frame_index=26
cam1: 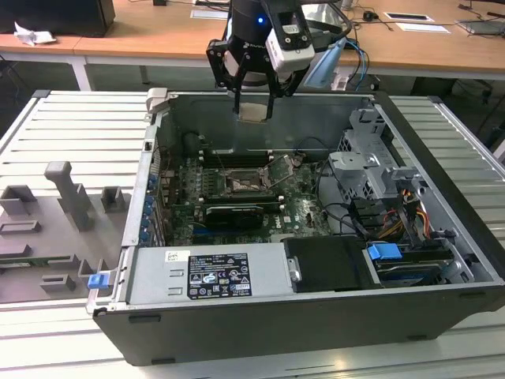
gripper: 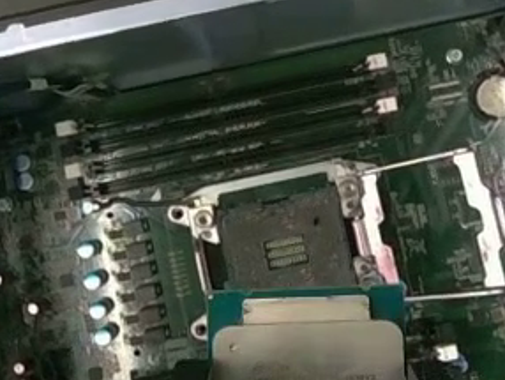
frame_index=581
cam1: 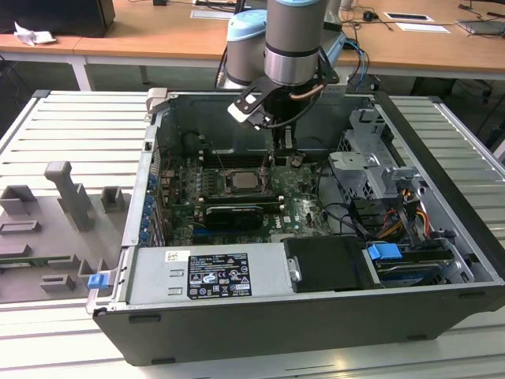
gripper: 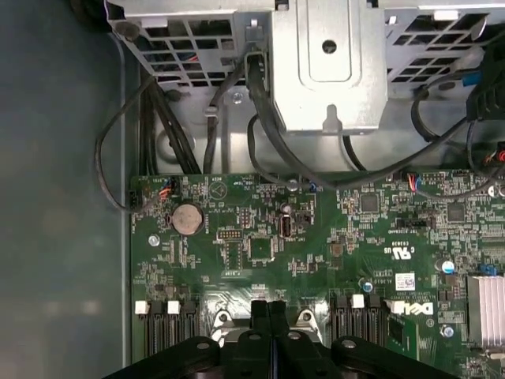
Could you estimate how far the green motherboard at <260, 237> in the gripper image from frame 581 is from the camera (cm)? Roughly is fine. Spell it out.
twenty-one centimetres
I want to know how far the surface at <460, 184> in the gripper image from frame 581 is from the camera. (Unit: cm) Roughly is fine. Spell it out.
twenty-one centimetres
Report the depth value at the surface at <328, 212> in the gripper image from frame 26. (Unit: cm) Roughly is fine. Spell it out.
thirty-three centimetres
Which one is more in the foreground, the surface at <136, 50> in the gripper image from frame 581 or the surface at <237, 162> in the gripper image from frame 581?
the surface at <136, 50> in the gripper image from frame 581
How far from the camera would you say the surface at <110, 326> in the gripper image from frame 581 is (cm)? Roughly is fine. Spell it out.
nineteen centimetres
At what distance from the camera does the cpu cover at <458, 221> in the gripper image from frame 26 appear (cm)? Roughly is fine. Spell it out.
thirty-three centimetres
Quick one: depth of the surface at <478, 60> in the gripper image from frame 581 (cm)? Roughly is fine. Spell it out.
eighteen centimetres
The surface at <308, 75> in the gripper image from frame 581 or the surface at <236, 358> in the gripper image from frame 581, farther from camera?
the surface at <308, 75> in the gripper image from frame 581
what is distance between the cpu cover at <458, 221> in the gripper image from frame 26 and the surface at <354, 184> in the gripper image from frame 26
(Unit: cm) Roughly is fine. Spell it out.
five centimetres
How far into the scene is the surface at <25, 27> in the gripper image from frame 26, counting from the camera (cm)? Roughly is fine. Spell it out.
nineteen centimetres
